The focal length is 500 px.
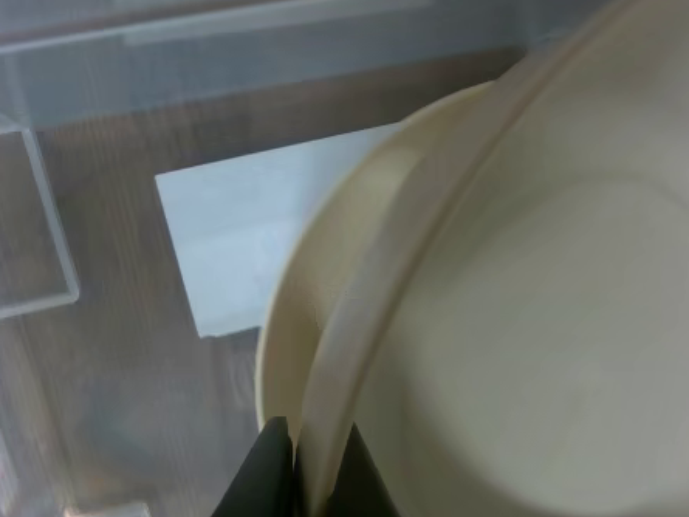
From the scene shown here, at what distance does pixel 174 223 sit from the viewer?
0.203 meters

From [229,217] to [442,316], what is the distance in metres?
0.122

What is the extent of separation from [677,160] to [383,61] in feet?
0.414

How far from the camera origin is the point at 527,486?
0.434ft

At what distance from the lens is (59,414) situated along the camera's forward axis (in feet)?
0.676

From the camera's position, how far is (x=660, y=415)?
0.140 meters

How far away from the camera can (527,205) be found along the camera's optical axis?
11.4 centimetres

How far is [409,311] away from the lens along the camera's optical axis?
11.1cm

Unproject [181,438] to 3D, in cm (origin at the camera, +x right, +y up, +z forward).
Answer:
(-7.4, -8.2, 22.2)

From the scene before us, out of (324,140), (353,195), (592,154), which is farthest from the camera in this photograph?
(324,140)

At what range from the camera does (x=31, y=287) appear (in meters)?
0.194

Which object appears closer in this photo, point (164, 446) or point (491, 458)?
point (491, 458)

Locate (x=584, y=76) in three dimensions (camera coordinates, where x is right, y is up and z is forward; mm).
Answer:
(48, 37, 106)

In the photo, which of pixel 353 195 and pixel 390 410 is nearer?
pixel 390 410

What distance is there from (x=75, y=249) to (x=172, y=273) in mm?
40

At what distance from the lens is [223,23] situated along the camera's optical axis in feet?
0.641

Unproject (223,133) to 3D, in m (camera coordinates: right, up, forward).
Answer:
(-0.050, 0.051, 0.203)

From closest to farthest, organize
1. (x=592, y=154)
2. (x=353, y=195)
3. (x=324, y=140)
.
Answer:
(x=592, y=154) < (x=353, y=195) < (x=324, y=140)

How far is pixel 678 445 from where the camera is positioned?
14.4 cm

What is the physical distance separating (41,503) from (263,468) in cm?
20.4

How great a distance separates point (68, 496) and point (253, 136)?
0.179 metres

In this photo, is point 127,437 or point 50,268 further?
point 127,437

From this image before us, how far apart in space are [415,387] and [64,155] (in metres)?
0.163
